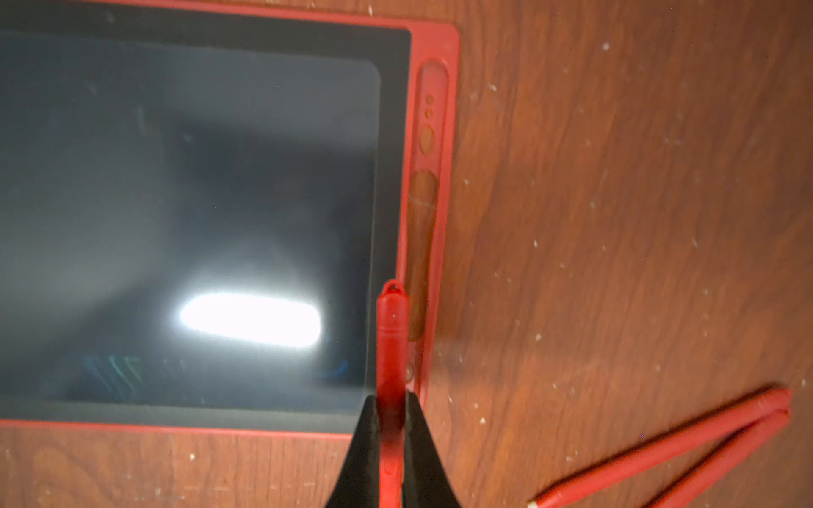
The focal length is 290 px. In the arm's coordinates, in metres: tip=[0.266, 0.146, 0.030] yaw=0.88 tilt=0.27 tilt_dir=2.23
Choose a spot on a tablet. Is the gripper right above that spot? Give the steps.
Tablet: at (439, 39)
Going straight down, the gripper lands at: (394, 376)
Error right in the picture: about 0.013 m
Error up in the picture: about 0.111 m
Picture right, in the arm's axes = (cos(yaw), sin(yaw)) = (cos(0.88), sin(0.88)) = (0.637, 0.771)
Picture up, in the arm's axes = (-sin(yaw), cos(yaw)) = (-0.771, 0.637)
Move = error right * picture right + error up * picture up = 0.013 * (0.637, 0.771) + 0.111 * (-0.771, 0.637) = (-0.077, 0.081) m
New position = tip + move = (0.266, 0.146) + (-0.077, 0.081) = (0.189, 0.227) m
Length of the move = sqrt((-0.077)^2 + 0.081^2) = 0.112 m
Lined up (within 0.02 m)? 0.112 >= 0.02, so no
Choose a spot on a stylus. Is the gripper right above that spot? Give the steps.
Stylus: at (391, 343)
Going straight down, the gripper lands at: (394, 376)
Error right in the picture: about -0.003 m
Error up in the picture: about 0.029 m
Picture right, in the arm's axes = (cos(yaw), sin(yaw)) = (cos(0.88), sin(0.88)) = (0.637, 0.771)
Picture up, in the arm's axes = (-sin(yaw), cos(yaw)) = (-0.771, 0.637)
Move = error right * picture right + error up * picture up = -0.003 * (0.637, 0.771) + 0.029 * (-0.771, 0.637) = (-0.024, 0.016) m
New position = tip + move = (0.266, 0.146) + (-0.024, 0.016) = (0.242, 0.162) m
Length of the move = sqrt((-0.024)^2 + 0.016^2) = 0.029 m
Lined up (within 0.02 m)? 0.029 >= 0.02, so no
